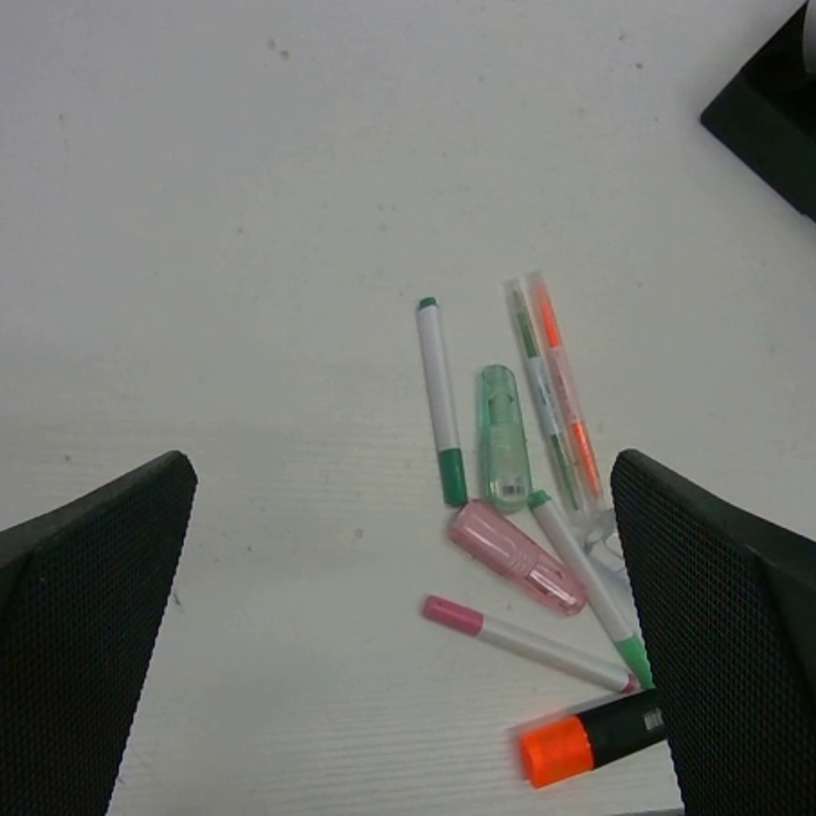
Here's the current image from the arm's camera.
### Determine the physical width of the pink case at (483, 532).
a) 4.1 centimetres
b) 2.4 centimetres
b)

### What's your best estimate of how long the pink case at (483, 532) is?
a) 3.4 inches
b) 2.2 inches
a)

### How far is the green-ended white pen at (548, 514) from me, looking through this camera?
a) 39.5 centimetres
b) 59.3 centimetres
a)

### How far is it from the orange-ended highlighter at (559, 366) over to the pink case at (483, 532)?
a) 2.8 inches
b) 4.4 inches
b)

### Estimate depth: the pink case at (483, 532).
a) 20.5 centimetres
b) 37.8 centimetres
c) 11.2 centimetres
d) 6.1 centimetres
b)

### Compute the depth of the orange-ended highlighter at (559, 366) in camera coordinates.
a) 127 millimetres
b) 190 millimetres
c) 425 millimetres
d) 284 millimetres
c)

